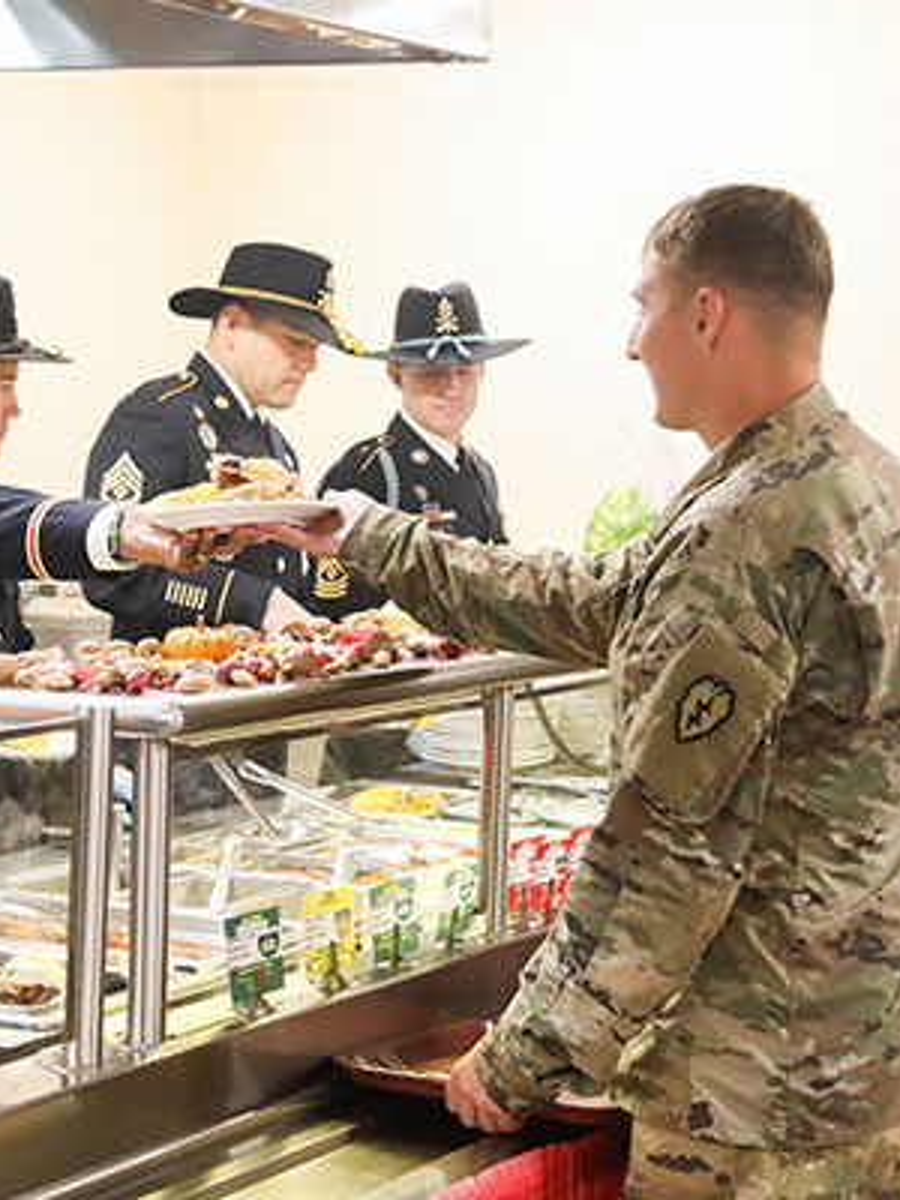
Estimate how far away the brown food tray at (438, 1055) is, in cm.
241.4
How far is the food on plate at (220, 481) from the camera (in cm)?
266.6
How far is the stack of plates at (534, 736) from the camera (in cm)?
286.9
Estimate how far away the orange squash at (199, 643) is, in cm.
254.3
